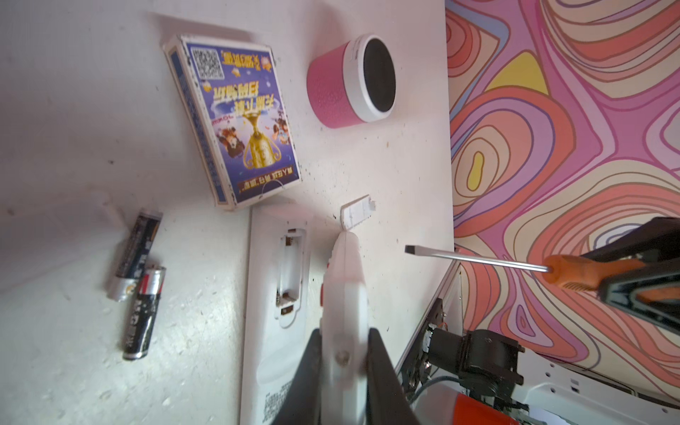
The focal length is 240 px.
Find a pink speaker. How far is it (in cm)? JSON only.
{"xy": [350, 75], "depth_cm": 18.1}
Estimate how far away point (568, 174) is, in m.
0.500
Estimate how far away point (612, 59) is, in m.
0.422
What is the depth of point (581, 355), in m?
0.588
